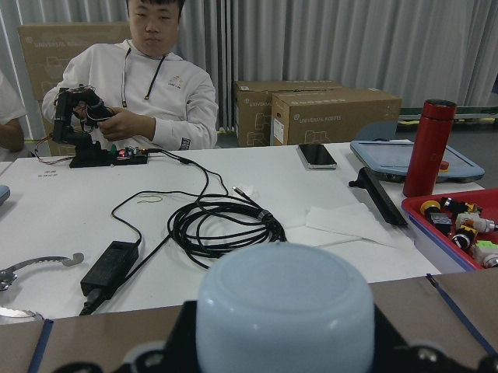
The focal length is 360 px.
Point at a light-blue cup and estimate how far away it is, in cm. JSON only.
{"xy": [284, 307], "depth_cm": 10.3}
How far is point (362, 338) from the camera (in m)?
0.108
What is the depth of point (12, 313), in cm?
50.5
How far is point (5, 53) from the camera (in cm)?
272.7
